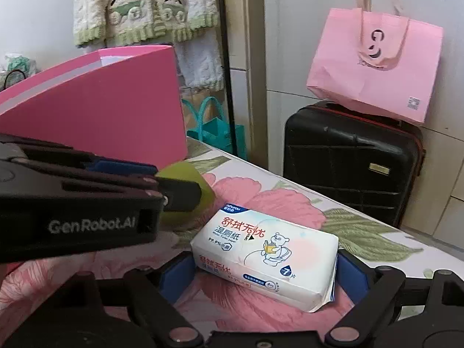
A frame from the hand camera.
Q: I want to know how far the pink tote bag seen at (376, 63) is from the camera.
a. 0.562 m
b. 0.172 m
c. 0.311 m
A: a.
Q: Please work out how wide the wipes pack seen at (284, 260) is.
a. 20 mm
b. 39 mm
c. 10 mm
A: b.
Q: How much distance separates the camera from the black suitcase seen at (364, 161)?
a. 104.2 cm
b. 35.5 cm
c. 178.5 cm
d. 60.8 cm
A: d.
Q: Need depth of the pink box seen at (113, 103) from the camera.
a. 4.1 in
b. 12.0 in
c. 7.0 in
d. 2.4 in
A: c.
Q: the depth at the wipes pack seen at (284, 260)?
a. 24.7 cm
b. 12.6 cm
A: b.
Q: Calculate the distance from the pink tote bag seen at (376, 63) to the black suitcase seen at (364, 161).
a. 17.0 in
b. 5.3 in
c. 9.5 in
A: c.
